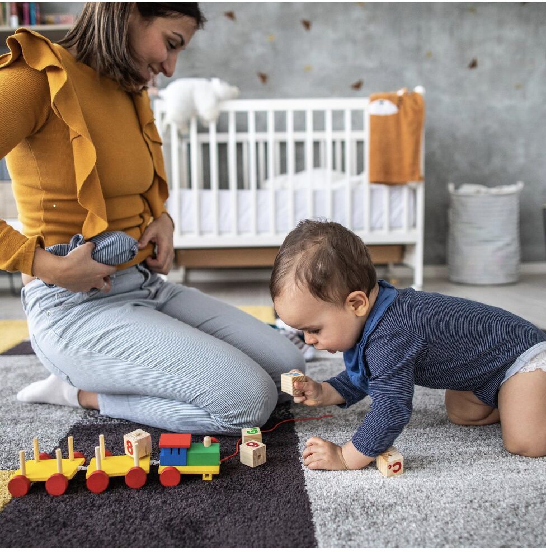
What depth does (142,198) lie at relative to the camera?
1.23 meters

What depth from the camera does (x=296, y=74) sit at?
10.00ft

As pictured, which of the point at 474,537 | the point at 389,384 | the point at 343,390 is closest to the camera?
the point at 474,537

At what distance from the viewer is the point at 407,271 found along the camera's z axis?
10.6 ft

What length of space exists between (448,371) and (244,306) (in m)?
1.50

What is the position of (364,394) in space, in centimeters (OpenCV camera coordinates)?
(17, 22, 103)

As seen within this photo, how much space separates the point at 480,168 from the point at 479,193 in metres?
0.37

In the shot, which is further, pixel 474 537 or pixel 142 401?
pixel 142 401

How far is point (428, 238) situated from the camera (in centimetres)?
322

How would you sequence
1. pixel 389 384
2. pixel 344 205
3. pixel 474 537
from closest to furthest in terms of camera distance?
pixel 474 537 < pixel 389 384 < pixel 344 205

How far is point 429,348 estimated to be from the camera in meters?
0.86

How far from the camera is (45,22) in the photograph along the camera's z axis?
290cm

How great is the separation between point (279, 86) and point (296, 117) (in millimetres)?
190

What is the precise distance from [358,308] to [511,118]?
2.72 m

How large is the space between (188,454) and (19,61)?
0.71m

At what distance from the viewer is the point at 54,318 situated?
104cm

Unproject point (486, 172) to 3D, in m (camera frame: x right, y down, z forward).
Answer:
(1.20, -0.58, 3.16)

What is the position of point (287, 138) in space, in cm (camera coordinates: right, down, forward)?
(7, -69, 283)

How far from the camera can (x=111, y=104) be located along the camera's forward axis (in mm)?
1115

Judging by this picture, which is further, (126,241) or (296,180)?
(296,180)

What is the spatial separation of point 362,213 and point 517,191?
85 cm

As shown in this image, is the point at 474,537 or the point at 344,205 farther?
the point at 344,205

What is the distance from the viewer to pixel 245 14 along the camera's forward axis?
2982mm
